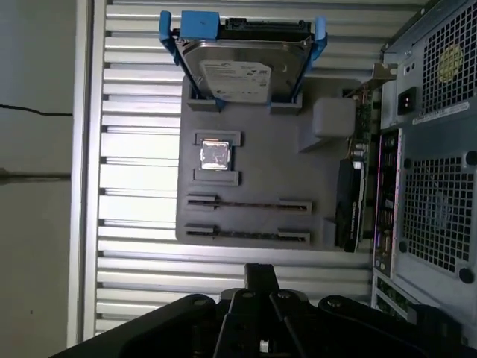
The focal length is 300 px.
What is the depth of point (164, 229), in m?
0.364
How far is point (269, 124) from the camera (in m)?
0.350
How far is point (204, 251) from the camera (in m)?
0.362
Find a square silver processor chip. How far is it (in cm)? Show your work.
Location: (216, 151)
Edges: (215, 139), (215, 169)
Size in the image = 169 - 139 = 30 px
Real size ~ 3.5 cm
Distance = focal length * real size / size in the image = 300 * 3.5 / 30 = 35.0 cm
